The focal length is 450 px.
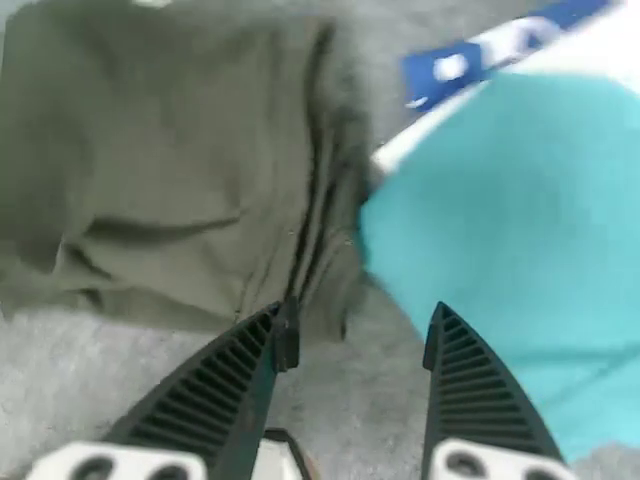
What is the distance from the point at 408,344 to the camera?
262 millimetres

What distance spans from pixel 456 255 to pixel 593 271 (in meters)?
0.06

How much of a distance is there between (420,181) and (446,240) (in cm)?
2.9

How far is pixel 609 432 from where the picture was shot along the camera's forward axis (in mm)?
189

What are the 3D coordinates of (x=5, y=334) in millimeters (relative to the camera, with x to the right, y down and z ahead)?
(-175, 51, 242)

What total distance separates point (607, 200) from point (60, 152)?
253 mm

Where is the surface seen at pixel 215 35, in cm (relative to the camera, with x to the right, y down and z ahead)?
(-5.8, -10.4, 22.9)

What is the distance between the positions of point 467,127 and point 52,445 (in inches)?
10.93

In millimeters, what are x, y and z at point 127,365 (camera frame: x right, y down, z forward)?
(-112, 69, 251)

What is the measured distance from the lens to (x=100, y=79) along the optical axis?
0.23m

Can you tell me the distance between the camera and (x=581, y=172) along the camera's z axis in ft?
0.57

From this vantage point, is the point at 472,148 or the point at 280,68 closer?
the point at 472,148

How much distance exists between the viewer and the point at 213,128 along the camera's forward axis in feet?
0.77

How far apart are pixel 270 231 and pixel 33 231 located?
122 mm

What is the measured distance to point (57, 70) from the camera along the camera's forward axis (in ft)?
0.74

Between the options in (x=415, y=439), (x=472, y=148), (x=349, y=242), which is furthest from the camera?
(x=415, y=439)

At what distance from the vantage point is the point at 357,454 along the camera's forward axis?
270mm

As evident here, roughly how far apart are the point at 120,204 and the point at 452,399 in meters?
0.20

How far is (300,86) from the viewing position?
0.24 metres

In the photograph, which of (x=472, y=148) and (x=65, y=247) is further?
(x=65, y=247)

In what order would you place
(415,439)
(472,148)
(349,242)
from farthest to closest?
(415,439) > (349,242) > (472,148)

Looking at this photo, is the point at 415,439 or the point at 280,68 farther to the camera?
the point at 415,439

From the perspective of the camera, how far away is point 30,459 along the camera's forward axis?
10.06 inches
